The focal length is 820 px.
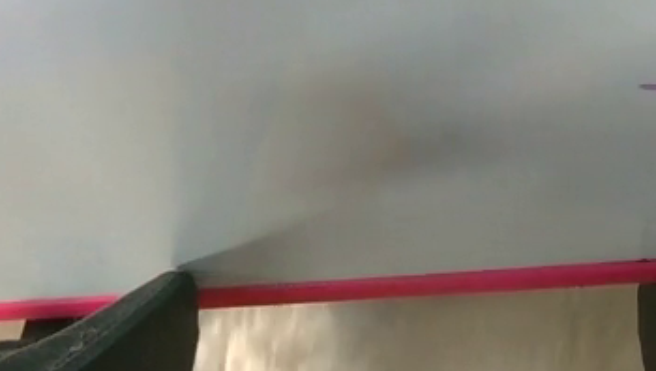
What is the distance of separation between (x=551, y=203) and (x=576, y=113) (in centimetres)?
1.8

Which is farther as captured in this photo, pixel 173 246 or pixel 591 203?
pixel 173 246

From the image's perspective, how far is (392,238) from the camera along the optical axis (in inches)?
5.89

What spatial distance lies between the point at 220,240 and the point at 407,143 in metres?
0.04

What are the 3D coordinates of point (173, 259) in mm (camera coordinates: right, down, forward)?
(-30, 15, 165)

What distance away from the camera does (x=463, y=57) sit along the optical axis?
12.5 cm

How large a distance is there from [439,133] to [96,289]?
83mm

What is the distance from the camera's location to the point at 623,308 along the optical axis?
15.4cm

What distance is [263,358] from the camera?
0.589 ft

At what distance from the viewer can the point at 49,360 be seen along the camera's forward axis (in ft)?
0.34

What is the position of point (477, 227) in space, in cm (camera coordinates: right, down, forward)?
(2.7, 0.8, 14.4)

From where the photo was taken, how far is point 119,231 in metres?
0.16

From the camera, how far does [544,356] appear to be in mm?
162

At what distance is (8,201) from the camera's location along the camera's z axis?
16.5cm

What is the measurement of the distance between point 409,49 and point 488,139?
0.02 metres

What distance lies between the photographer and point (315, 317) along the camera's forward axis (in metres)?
0.17

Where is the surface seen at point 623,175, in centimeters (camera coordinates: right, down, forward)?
(4.9, -0.2, 13.1)

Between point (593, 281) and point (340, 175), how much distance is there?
0.05 meters

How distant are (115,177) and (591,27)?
8.9 centimetres
